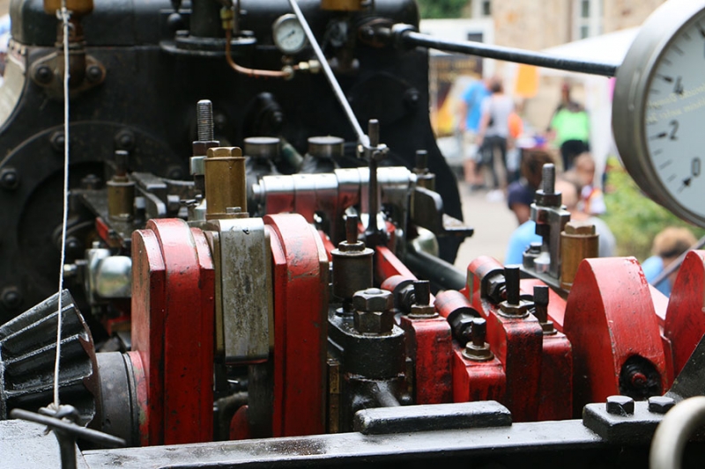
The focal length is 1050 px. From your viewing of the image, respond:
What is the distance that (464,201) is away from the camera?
1396 cm

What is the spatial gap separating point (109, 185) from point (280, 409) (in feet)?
4.57

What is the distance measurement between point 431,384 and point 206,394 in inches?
17.6

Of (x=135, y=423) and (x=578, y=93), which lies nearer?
(x=135, y=423)

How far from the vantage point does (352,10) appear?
142 inches

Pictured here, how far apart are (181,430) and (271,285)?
32 cm

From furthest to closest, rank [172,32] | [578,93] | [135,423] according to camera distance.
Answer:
[578,93] → [172,32] → [135,423]

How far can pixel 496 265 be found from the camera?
93.2 inches

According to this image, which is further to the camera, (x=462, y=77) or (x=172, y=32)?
(x=462, y=77)

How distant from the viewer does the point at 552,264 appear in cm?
276

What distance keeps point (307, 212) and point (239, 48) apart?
0.97 metres

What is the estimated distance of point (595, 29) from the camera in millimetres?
17656

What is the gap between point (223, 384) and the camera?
88.7 inches

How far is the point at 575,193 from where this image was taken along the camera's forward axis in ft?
18.3

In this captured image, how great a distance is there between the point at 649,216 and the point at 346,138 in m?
5.70

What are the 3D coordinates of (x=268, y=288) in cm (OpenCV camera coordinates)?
(-16, 10, 202)

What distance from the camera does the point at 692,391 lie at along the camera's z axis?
5.81 feet

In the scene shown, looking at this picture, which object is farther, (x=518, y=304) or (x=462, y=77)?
(x=462, y=77)

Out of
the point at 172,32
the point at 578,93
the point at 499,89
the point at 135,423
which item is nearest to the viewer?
the point at 135,423

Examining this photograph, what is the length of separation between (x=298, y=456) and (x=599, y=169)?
10.6 metres

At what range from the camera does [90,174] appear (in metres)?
3.63

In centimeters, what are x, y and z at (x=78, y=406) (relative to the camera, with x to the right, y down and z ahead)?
(-50, 31, 192)

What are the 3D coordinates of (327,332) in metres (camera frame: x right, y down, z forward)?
(-0.05, 0.19, 2.09)
